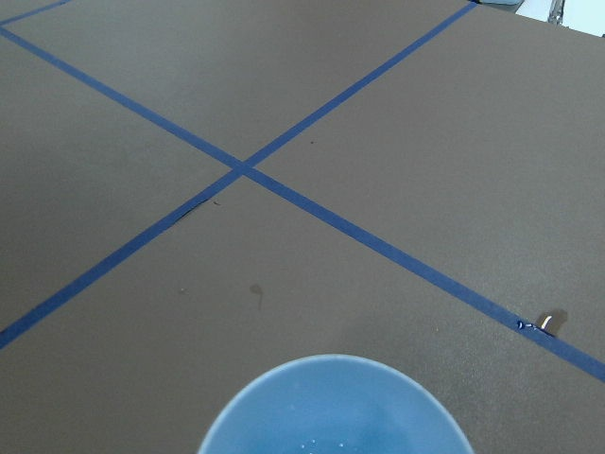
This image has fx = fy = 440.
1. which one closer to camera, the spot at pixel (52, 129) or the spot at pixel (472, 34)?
The nearer to the camera, of the spot at pixel (52, 129) and the spot at pixel (472, 34), is the spot at pixel (52, 129).
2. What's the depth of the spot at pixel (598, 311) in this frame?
Relative to the camera, the spot at pixel (598, 311) sits at a depth of 24 cm.
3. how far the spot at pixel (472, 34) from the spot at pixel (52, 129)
The distance of the spot at pixel (472, 34) from the spot at pixel (52, 129) is about 43 cm.
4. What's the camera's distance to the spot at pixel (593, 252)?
From where the picture was taken, the spot at pixel (593, 252) is about 27 cm away.
